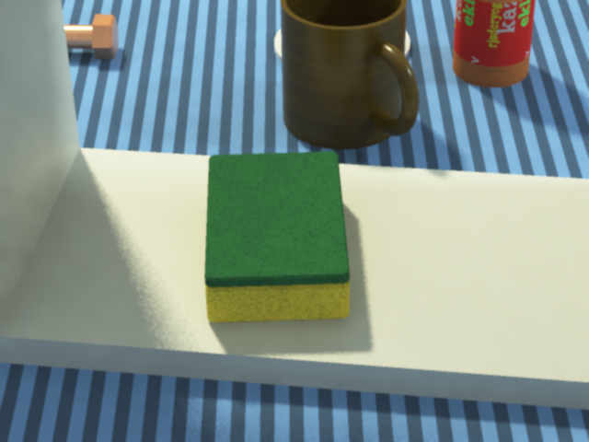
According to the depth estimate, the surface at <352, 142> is 81.0cm from the camera.
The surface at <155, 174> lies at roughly 76.6cm from the camera.
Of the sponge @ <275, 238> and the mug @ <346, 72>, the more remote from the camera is the mug.
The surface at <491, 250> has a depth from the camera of 70.7cm.
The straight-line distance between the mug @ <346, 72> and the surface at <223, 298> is 18.7cm.
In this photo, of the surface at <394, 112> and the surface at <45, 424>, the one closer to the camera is the surface at <45, 424>.
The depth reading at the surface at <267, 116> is 84.4cm.
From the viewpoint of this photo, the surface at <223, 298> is 65.3cm away.
